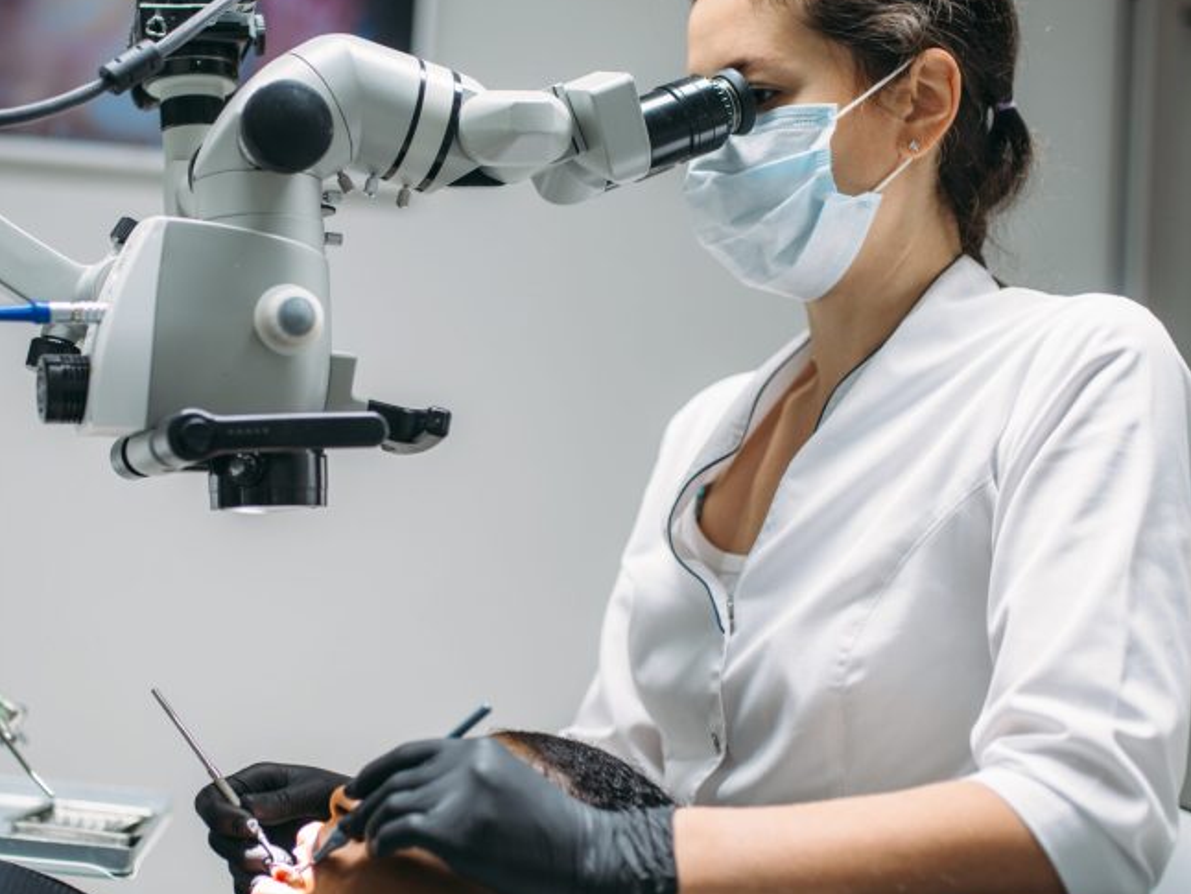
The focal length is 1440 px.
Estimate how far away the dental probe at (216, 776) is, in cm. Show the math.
Edge pixels: (150, 689), (291, 867)
Real size: about 18.6 cm
Size in the image = sqrt((291 - 150)^2 + (867 - 689)^2) = 227 px
Depth = focal length * real size / size in the image = 1440 * 18.6 / 227 = 118.0 cm
